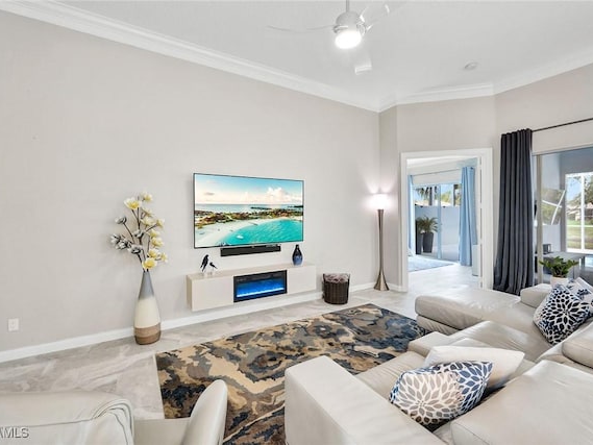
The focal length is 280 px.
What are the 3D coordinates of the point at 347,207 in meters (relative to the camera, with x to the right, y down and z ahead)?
(0.82, -0.24, 4.46)

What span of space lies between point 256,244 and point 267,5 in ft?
8.23

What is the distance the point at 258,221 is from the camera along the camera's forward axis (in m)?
3.56

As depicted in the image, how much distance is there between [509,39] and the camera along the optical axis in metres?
3.09

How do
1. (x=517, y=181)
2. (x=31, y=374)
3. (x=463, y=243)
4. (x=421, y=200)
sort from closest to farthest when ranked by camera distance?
(x=31, y=374)
(x=517, y=181)
(x=463, y=243)
(x=421, y=200)

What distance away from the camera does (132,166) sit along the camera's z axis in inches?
113

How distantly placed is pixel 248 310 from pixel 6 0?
3816 mm

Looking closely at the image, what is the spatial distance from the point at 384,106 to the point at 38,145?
460cm

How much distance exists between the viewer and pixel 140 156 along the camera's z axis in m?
2.90

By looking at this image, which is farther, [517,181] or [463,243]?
[463,243]

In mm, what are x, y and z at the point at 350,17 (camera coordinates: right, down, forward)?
(370, -1412, 1903)

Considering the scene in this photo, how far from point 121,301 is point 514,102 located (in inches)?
222

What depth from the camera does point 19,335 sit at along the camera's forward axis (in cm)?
243

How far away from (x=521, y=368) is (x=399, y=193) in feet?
10.9

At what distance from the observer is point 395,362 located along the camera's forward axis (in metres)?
1.64

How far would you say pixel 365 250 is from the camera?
4656 mm

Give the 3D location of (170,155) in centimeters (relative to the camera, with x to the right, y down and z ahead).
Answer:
(-142, -75, 306)

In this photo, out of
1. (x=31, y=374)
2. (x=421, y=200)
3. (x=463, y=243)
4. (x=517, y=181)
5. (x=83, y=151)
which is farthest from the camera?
(x=421, y=200)

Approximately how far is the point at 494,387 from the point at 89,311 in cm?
327

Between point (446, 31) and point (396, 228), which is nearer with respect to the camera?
point (446, 31)

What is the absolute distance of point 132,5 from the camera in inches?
98.7

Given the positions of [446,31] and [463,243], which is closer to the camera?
[446,31]

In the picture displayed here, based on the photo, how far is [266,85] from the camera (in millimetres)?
3682
